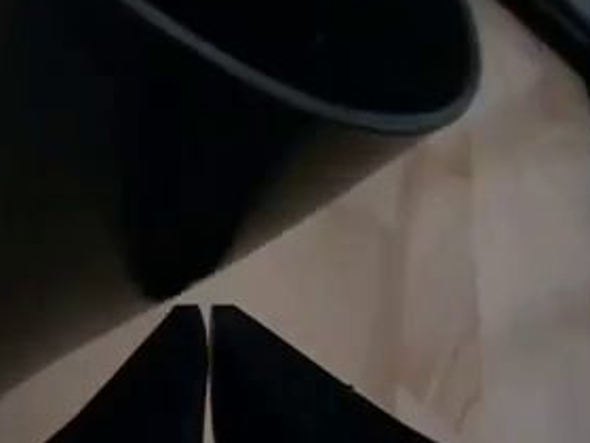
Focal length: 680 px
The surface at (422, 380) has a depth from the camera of 10.6 inches.
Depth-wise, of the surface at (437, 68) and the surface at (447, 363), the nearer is the surface at (437, 68).
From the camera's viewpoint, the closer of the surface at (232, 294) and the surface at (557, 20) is the surface at (232, 294).
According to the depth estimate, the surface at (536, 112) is 20.6 inches from the camera.
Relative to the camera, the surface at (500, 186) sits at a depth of 16.3 inches.
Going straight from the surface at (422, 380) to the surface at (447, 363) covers 0.9 inches.
